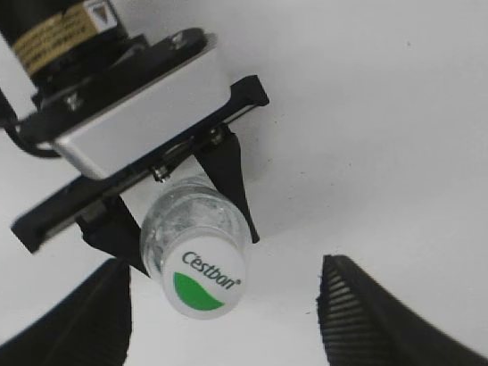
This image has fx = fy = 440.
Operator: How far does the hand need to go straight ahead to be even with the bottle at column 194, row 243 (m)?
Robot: 0.034 meters.
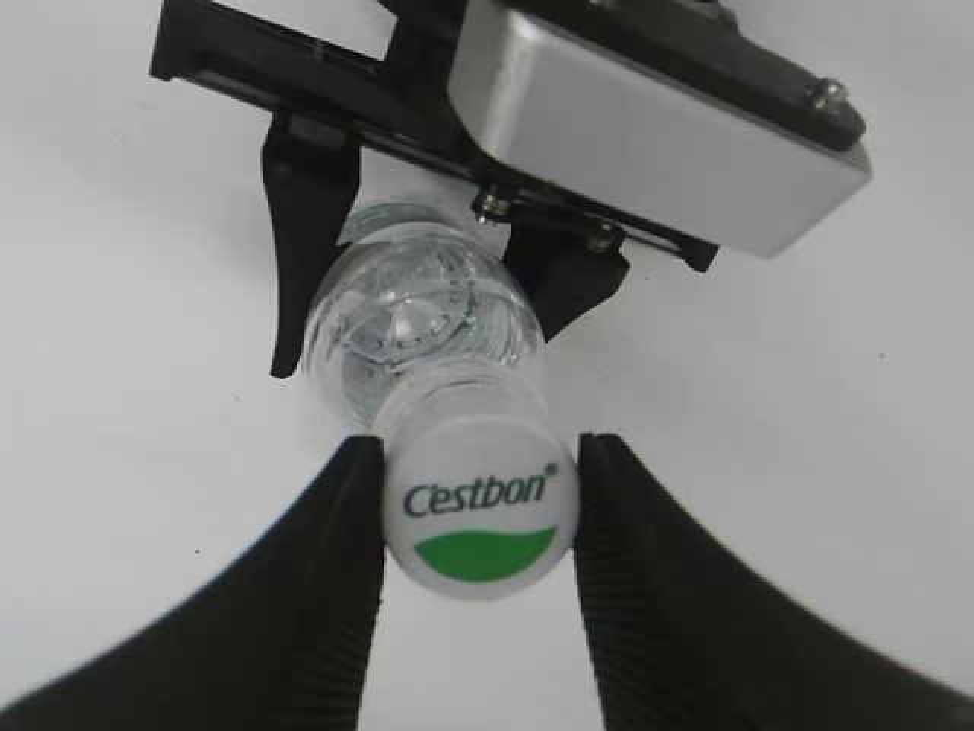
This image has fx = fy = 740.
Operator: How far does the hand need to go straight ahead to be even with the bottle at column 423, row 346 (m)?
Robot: 0.052 meters.
